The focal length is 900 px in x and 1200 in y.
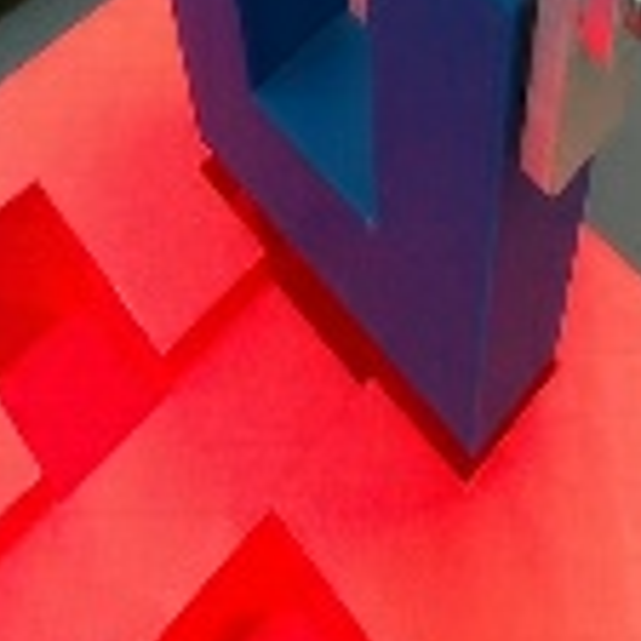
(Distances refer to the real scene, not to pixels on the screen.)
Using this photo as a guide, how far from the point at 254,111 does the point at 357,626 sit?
0.291ft

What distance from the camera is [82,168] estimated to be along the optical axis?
26.0cm

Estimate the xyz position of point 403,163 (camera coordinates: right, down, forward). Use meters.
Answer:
(0.015, -0.021, 0.160)

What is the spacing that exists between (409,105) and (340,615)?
97 mm

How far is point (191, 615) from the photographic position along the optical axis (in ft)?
0.711

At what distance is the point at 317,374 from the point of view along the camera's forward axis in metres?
0.234

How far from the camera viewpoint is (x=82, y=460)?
27.0cm

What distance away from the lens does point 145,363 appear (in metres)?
0.259

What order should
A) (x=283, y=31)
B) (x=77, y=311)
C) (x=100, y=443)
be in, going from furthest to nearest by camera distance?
(x=77, y=311) > (x=100, y=443) > (x=283, y=31)

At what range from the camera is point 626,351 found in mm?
216

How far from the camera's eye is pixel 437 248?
0.540ft

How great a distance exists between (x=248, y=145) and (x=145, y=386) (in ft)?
0.265

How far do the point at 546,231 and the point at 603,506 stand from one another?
0.063 metres

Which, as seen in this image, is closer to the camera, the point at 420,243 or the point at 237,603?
the point at 420,243

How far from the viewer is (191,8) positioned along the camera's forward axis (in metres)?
0.206

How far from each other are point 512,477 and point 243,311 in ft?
0.265

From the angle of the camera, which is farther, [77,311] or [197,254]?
[77,311]

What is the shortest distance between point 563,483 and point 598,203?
4.80 inches

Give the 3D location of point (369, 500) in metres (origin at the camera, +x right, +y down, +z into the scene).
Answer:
(0.012, 0.031, 0.209)

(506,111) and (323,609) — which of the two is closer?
(506,111)

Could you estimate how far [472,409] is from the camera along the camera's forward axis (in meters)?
0.184

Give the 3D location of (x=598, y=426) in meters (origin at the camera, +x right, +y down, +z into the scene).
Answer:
(0.066, 0.019, 0.209)

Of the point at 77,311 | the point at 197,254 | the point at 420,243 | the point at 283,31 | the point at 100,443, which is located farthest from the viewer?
the point at 77,311
